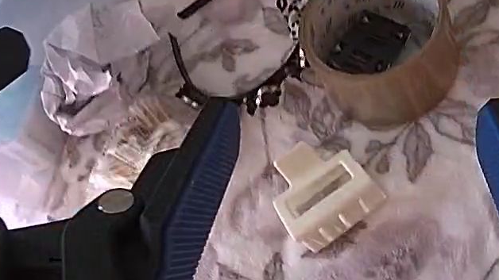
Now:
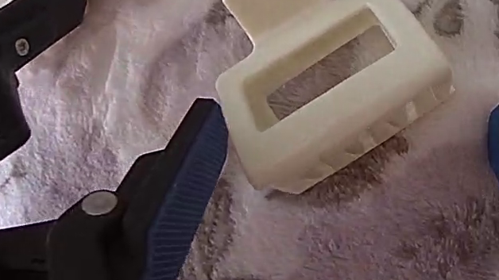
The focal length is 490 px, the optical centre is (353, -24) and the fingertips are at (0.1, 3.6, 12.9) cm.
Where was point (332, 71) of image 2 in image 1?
[326, 193]
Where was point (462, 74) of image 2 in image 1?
[390, 189]
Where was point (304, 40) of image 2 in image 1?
[312, 180]
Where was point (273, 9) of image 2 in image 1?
[298, 168]
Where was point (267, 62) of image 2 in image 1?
[294, 191]
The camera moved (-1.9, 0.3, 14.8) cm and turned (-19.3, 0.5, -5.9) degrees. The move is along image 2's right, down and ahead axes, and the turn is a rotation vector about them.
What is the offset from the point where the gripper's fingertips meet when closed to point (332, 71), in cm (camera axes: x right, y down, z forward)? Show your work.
Match in image 1: (326, 193)
Lens distortion: too large to triangulate
Estimated depth ≈ 13.3 cm
Right of the camera = (x − centre x) × depth ÷ focal length = (332 − 353) × 13.3 ÷ 490 = -0.6 cm
Down from the camera = (y − centre y) × depth ÷ focal length = (71 − (-24)) × 13.3 ÷ 490 = 2.6 cm
Offset = (right, down, depth) − fingertips = (-0.6, 2.6, 13.3) − (0.1, 3.6, 12.9) = (-0.7, -1.0, 0.4) cm
If I closed now, would that point be between the fingertips? maybe
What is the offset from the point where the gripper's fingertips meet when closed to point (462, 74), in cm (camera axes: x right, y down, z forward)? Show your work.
Match in image 1: (390, 189)
Lens distortion: large, but it has little effect on this depth
With the camera's turn undone = (390, 189) rotated by (19.3, -0.5, 5.9) degrees = (371, 14)
Parallax in x = 371 − 462 = -91 px
Pixels from centre = 371 − 353 = 18 px
Depth = (focal length × move right − pixels from centre × move ahead) ÷ parallax = (490 × (-1.9) − 18 × 14.8) ÷ (-91) = (-931 − 266.4) ÷ (-91) = -1197.4 ÷ (-91) = 13.2 cm
Right of the camera = (x − centre x) × depth ÷ focal length = (462 − 353) × 13.2 ÷ 490 = 2.9 cm
Down from the camera = (y − centre y) × depth ÷ focal length = (74 − (-24)) × 13.2 ÷ 490 = 2.6 cm
Offset = (right, down, depth) − fingertips = (2.9, 2.6, 13.2) − (0.1, 3.6, 12.9) = (2.8, -1.0, 0.3) cm
If I closed now, would that point be between the fingertips? maybe
